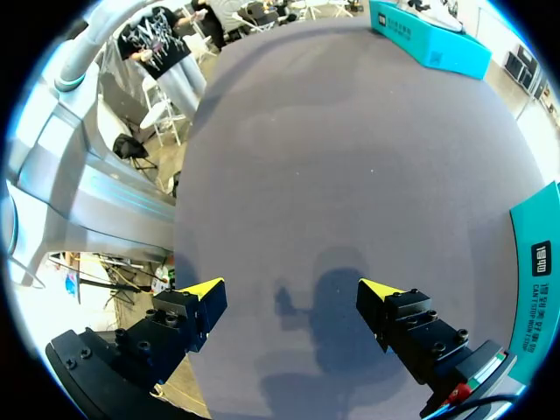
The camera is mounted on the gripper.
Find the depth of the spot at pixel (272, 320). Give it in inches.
Close to 8.8 in.
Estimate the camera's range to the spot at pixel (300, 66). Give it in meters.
About 0.353 m from the camera.
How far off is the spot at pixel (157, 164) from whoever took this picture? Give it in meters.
It's roughly 1.657 m from the lens.
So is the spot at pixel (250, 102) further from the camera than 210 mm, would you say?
Yes
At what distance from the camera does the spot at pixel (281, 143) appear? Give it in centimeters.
It's roughly 29.3 cm from the lens.
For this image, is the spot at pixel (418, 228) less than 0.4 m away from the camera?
Yes
